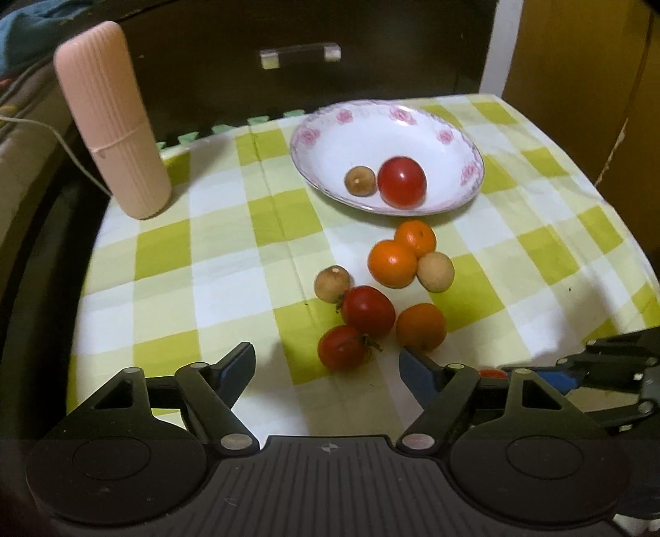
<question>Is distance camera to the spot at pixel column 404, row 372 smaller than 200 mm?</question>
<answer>yes</answer>
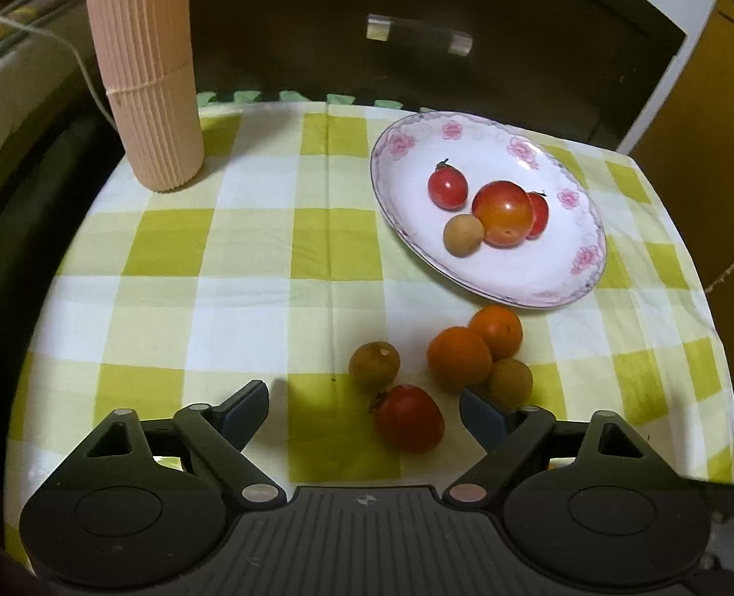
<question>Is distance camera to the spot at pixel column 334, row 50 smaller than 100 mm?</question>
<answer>no</answer>
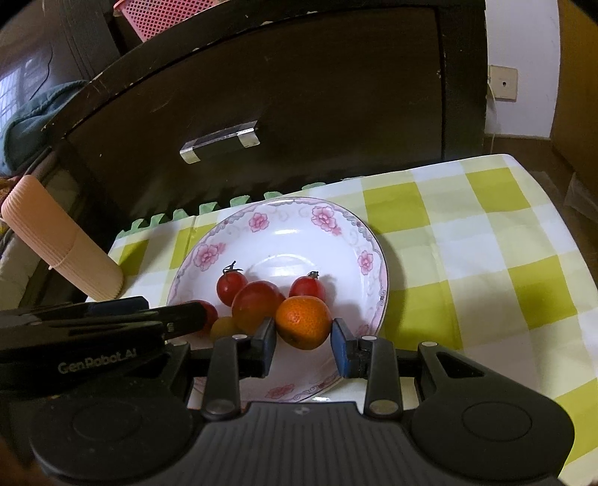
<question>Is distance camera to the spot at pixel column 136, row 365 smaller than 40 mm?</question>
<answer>no</answer>
